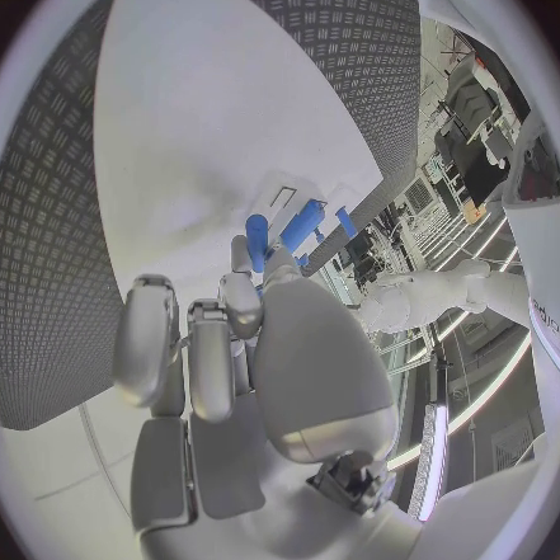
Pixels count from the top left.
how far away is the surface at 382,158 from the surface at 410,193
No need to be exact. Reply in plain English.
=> They're about 2403mm apart.
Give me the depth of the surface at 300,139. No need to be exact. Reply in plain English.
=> 112mm or so.
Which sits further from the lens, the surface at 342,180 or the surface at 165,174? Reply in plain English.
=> The surface at 342,180.
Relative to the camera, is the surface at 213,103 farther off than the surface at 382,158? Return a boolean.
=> False
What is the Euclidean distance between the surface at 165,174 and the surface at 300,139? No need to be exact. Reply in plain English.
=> 94mm
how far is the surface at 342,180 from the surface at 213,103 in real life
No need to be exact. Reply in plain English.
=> 178mm
